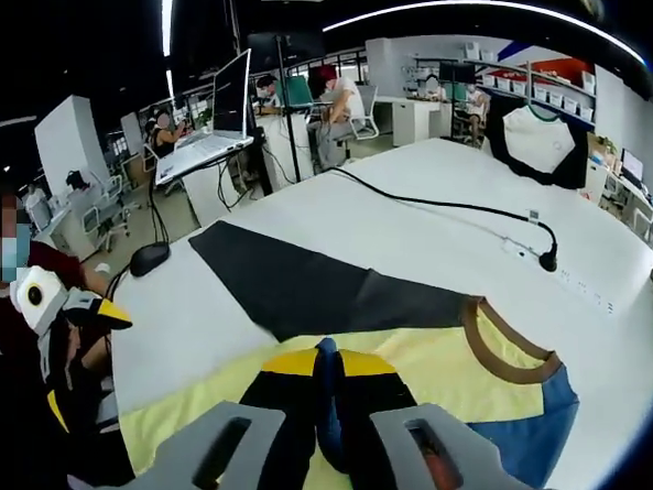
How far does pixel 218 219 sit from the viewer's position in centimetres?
45.2

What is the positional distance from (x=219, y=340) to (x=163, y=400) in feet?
0.34

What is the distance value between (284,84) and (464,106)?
10.678ft

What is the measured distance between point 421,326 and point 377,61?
21.805 feet

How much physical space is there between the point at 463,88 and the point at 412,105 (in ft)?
3.22

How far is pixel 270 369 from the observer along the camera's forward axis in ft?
0.27

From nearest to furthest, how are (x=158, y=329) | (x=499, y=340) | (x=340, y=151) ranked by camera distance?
(x=499, y=340)
(x=158, y=329)
(x=340, y=151)

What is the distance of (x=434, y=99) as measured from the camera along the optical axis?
3.18 m

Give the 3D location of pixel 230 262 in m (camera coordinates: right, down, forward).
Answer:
(-0.147, 0.027, 0.335)

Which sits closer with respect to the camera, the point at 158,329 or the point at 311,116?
the point at 158,329

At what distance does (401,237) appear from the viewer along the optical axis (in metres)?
0.34

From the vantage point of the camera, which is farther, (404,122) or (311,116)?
(404,122)

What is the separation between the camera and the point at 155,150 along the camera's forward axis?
95.12 inches

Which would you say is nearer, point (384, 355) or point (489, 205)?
point (384, 355)

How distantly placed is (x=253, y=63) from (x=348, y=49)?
542.0 cm

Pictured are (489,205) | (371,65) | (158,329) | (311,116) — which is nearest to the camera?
(158,329)

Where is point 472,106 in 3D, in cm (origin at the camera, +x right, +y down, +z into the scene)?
(253.7, -241.6, 290.1)

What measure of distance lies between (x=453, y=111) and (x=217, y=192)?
3.56 m

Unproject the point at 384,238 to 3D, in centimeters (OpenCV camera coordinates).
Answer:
(8.8, -1.0, 34.2)

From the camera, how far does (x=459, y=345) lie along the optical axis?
0.19m

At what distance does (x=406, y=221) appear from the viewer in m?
0.37

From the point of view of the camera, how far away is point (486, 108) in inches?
117.50

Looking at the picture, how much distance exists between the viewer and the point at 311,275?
0.30m
